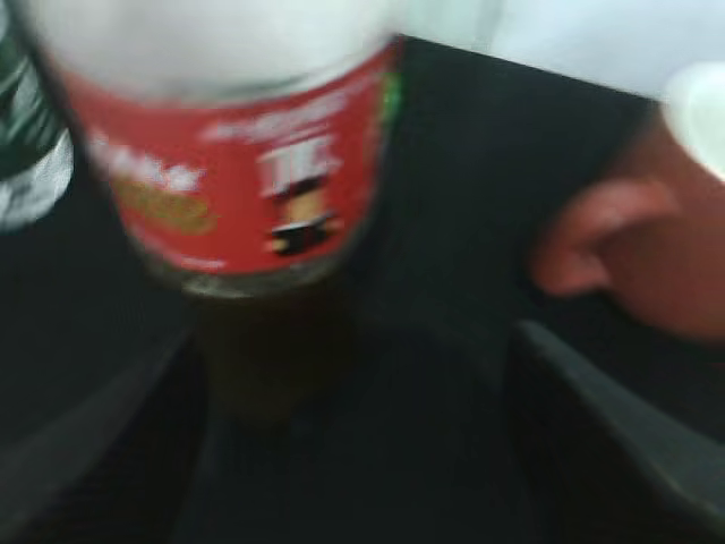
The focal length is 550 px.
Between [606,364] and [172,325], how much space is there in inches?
6.14

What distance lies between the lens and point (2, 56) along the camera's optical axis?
0.681ft

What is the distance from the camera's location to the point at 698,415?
188 millimetres

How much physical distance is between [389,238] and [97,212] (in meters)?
0.12

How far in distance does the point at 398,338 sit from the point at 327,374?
0.03 meters

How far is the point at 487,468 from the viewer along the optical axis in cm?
17.9

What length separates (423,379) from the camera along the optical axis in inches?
7.64

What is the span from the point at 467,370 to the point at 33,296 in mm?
163

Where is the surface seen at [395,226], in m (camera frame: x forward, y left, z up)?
(0.229, -0.013, 0.010)

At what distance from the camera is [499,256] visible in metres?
0.22

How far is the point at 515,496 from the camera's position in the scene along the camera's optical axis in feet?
0.57

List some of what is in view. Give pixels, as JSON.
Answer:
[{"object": "cola", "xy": [244, 217]}]

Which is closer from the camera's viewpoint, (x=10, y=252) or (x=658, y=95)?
(x=10, y=252)

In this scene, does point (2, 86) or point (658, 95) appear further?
point (658, 95)

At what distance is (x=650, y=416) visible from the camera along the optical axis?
0.08 meters

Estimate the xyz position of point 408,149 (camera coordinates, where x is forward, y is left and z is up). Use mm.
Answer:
(253, -20, 47)

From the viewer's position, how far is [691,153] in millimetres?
162

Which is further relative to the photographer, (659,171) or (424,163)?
(424,163)
